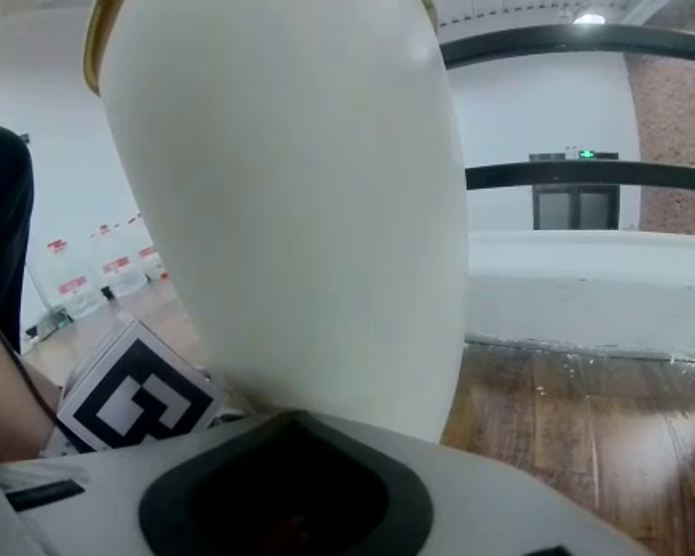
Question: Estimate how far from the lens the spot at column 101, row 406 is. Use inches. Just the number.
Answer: 2.6

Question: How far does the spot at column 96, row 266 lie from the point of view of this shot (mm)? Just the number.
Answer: 1213

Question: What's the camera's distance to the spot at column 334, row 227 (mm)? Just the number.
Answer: 81

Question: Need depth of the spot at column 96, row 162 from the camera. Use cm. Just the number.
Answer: 119.9

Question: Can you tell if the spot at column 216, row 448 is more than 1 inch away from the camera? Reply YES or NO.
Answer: YES.

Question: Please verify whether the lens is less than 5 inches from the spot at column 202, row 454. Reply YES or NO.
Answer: YES.

